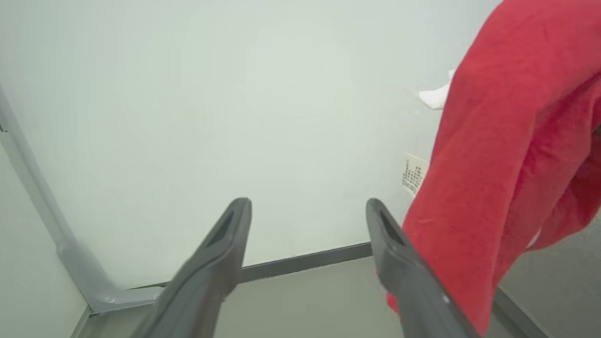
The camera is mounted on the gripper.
Which is farther from the spot the photo was taken from, the point at (528,331) or the point at (496,194)? -> the point at (528,331)
What distance is the point at (339,161) from the camera at? A rough figure will do. -> 27 in
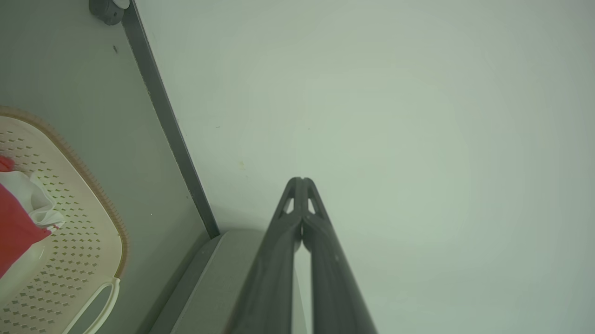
Which is farther from the spot the photo was taken from, the point at (160,266) or the point at (427,257)? -> the point at (427,257)
What distance is the point at (290,150) from the camera at? A rough figure will do. -> 25 in
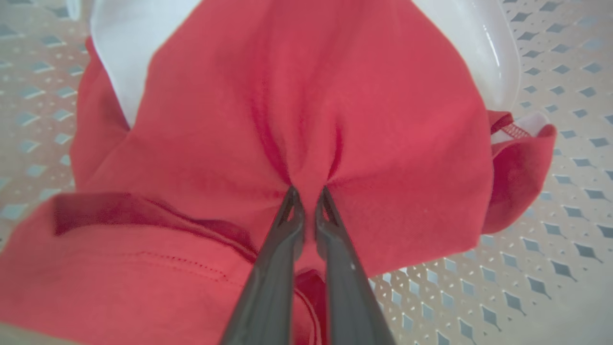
What distance is the point at (64,126) from the camera at? A rough figure will do. -> 5 in
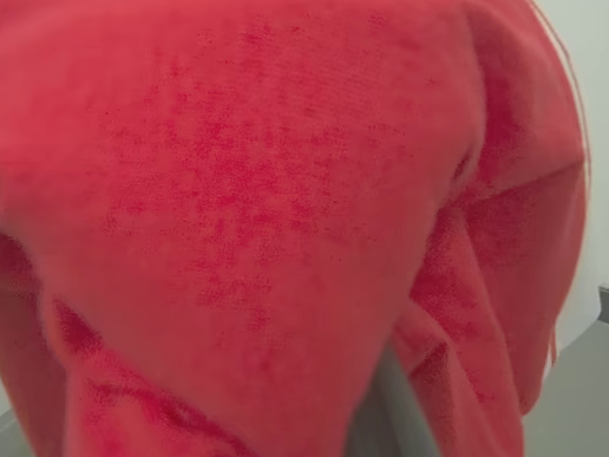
What distance is the point at (185,36) from the camera at? A rough figure will do. -> 3 in
